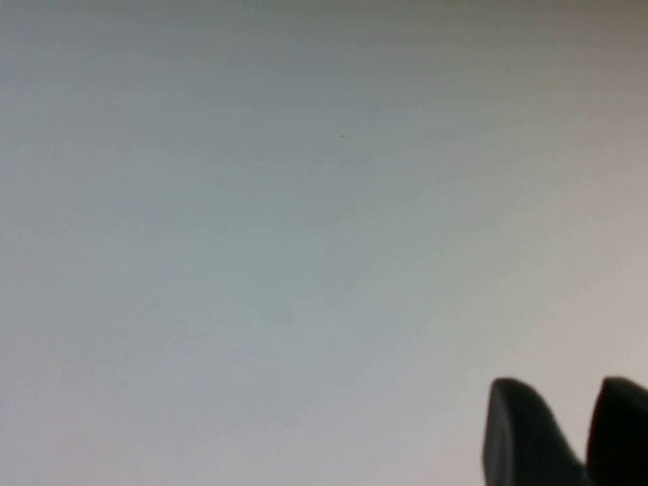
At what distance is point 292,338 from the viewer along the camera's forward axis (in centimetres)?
37.2

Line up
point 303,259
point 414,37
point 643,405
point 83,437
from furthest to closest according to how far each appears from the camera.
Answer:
point 414,37 > point 303,259 > point 83,437 > point 643,405

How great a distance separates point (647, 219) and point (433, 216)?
0.16 meters

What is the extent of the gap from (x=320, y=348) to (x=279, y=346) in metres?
0.03

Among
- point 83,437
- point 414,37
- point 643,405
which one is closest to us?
point 643,405

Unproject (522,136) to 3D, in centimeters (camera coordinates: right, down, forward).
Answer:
(14.0, -8.4, 43.2)

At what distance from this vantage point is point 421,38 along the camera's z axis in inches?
17.20

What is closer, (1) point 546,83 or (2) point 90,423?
(2) point 90,423

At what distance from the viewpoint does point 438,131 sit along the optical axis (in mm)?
421

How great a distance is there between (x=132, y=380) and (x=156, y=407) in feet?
0.07

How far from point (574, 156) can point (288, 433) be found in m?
0.27

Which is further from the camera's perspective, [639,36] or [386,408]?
[639,36]

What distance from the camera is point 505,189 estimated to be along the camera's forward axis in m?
0.42

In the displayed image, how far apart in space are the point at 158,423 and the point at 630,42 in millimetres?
432

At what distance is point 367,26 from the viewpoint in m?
0.43

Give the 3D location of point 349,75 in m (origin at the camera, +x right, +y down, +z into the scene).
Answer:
(0.019, -0.123, 0.420)

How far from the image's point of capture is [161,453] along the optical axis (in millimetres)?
345

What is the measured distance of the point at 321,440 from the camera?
36.1cm

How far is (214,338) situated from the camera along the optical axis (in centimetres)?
36.3

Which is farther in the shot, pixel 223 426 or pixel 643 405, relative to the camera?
pixel 223 426

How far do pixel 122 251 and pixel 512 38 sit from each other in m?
0.31

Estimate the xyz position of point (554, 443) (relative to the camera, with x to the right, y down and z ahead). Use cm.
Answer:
(3.4, 2.8, 9.1)

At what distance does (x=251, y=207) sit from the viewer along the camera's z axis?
1.265 ft
